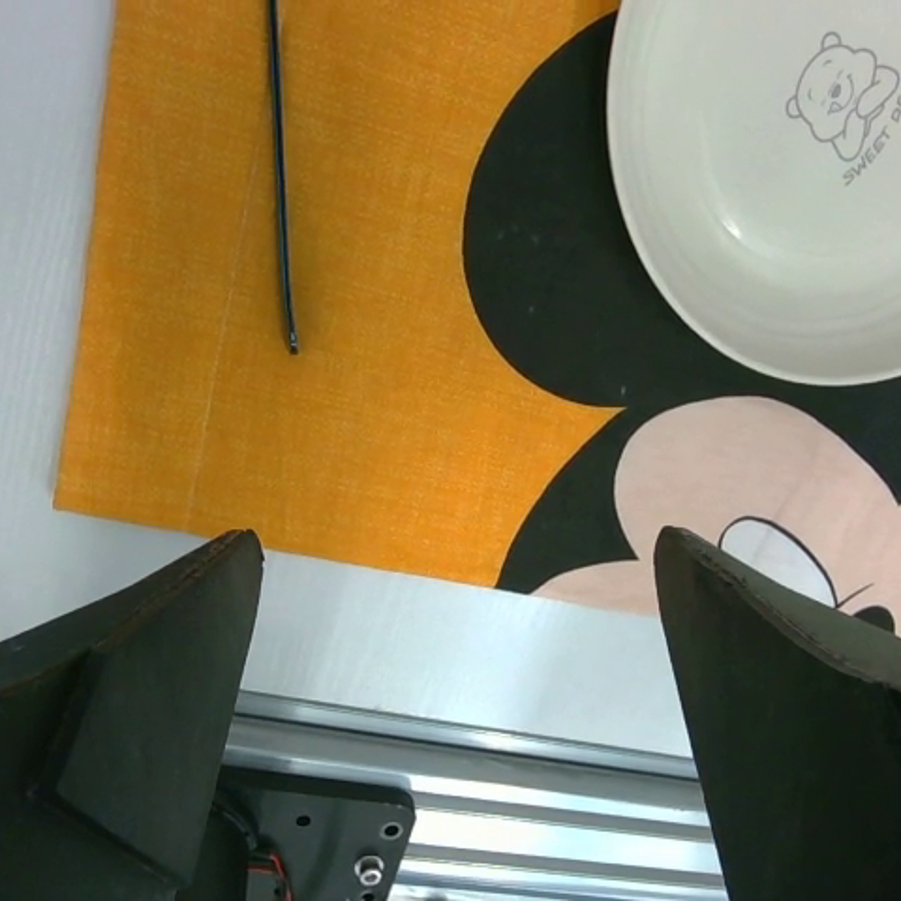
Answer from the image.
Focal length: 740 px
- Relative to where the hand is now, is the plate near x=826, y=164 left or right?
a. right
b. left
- a
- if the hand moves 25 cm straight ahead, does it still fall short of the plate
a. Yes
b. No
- b
